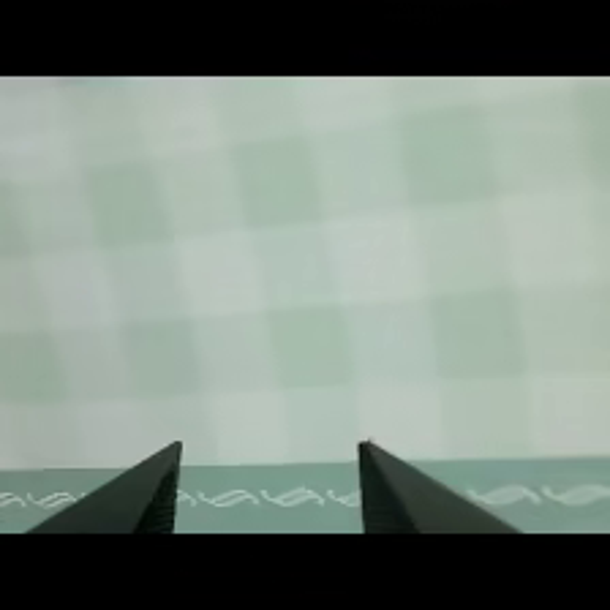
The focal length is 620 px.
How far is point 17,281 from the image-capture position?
337 millimetres

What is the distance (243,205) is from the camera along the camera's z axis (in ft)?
1.015

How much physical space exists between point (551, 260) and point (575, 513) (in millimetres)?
127

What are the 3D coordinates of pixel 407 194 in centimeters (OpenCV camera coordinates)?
(6.8, -6.9, 29.7)

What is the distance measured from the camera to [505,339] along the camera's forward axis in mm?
298

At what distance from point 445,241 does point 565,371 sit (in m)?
0.084

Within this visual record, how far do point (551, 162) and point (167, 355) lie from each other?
0.683ft

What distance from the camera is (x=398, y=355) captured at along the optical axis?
30.8 centimetres

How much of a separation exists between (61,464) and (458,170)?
0.878 ft

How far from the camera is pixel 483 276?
0.296 metres

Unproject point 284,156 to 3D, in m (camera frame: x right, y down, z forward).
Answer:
(0.010, -0.089, 0.302)

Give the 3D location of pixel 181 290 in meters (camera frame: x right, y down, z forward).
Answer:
(-0.043, -0.025, 0.322)

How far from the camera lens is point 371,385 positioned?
0.314 metres

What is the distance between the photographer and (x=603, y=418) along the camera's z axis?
0.977ft

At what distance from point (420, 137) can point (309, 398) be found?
0.138 metres

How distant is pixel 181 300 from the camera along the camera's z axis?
1.059 ft

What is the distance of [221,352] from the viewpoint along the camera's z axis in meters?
0.324

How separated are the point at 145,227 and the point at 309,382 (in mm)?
116
